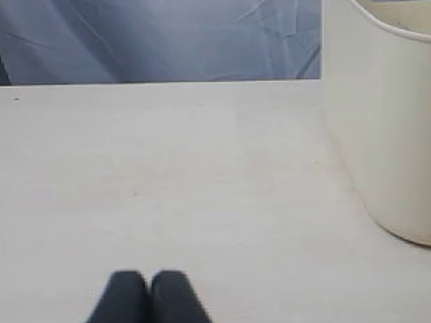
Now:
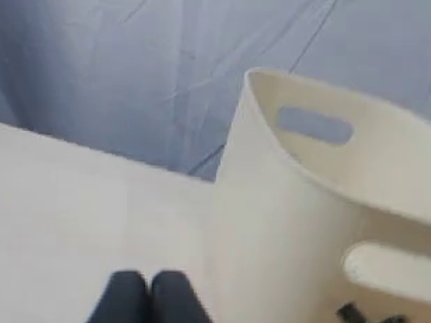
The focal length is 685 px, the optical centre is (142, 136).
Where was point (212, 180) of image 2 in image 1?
[318, 76]
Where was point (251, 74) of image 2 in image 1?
out of view
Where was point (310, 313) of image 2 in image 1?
out of view
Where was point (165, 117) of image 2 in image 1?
[255, 30]
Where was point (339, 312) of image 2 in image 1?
out of view
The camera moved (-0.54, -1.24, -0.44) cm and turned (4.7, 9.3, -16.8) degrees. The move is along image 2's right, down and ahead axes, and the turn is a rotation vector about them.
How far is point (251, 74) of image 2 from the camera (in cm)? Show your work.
In image 1: out of view, so can't triangulate
Depth ≈ 58.5 cm
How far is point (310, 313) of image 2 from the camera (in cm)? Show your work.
In image 1: out of view, so can't triangulate
Depth ≈ 42.6 cm
